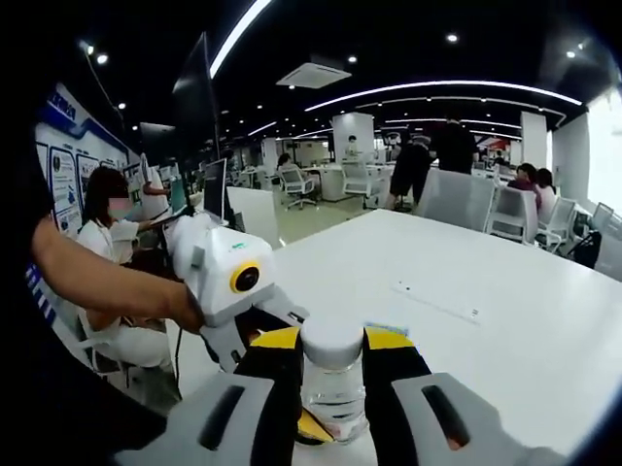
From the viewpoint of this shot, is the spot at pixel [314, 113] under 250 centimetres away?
nope

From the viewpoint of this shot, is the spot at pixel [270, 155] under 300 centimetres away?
nope

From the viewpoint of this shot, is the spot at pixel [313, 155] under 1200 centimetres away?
yep

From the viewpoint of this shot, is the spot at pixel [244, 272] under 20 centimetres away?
yep

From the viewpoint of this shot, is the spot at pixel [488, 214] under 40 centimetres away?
nope

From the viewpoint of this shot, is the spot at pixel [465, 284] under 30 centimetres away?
nope

